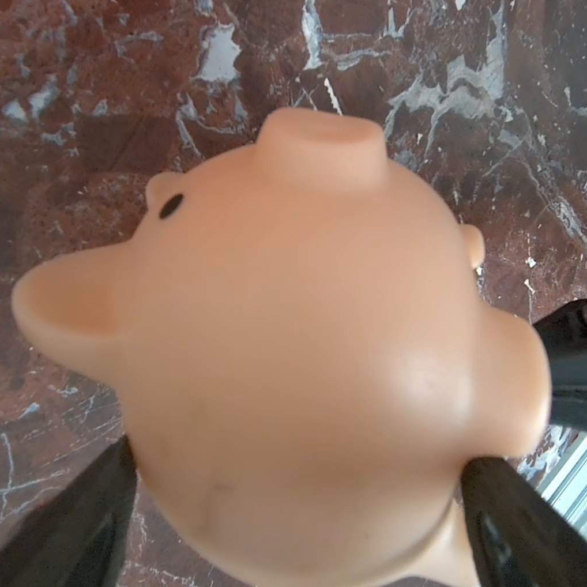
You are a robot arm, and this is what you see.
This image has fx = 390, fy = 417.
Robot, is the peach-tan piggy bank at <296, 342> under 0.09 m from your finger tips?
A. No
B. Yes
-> B
